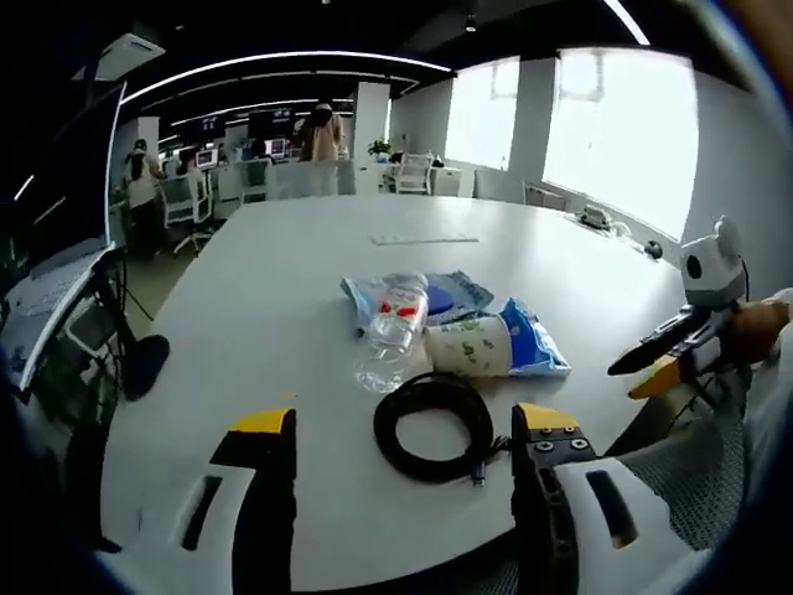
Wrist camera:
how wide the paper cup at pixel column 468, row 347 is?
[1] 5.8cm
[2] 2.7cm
1
